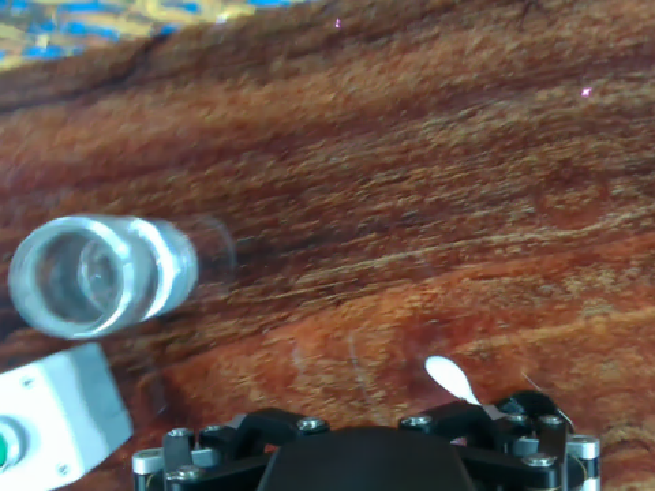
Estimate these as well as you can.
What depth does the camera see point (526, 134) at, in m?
Close to 0.389 metres.
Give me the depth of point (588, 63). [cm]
38.5 centimetres or so.
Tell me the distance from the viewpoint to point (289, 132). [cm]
Looks like 40.3 centimetres.
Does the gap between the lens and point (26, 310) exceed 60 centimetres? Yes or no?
No
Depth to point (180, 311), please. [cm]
It's 41.1 centimetres away.
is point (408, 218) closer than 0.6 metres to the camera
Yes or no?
Yes
